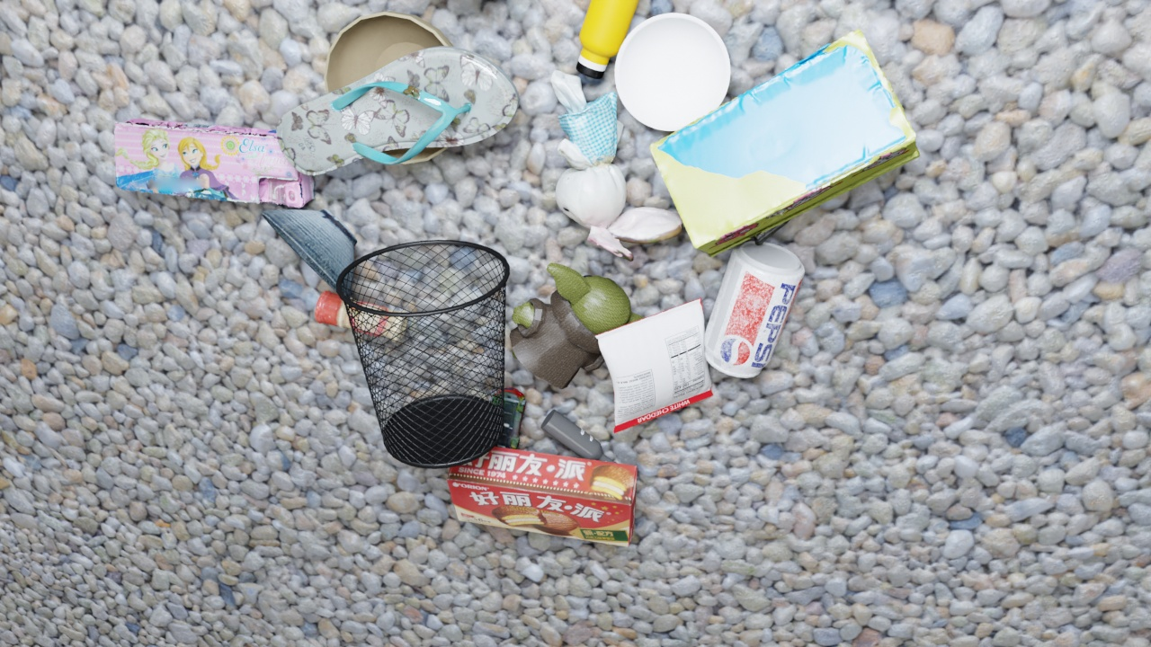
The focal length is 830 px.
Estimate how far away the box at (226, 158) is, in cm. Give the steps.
Edge pixels: (114, 159), (312, 178)
True size: about 22.7 cm
Size in the image = sqrt((312 - 114)^2 + (178 - 159)^2) = 199 px
Depth = focal length * true size / size in the image = 830 * 22.7 / 199 = 94.7 cm
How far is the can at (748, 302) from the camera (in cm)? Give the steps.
Edge pixels: (775, 244), (724, 373)
True size: about 15.2 cm
Size in the image = sqrt((775 - 724)^2 + (373 - 244)^2) = 139 px
Depth = focal length * true size / size in the image = 830 * 15.2 / 139 = 90.8 cm
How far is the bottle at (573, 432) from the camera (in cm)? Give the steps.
Edge pixels: (545, 416), (612, 461)
True size: about 10.3 cm
Size in the image = sqrt((612 - 545)^2 + (461 - 416)^2) = 81 px
Depth = focal length * true size / size in the image = 830 * 10.3 / 81 = 105.5 cm
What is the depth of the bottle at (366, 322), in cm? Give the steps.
Edge pixels: (315, 304), (405, 329)
True size: about 11.4 cm
Size in the image = sqrt((405 - 315)^2 + (329 - 304)^2) = 93 px
Depth = focal length * true size / size in the image = 830 * 11.4 / 93 = 101.7 cm
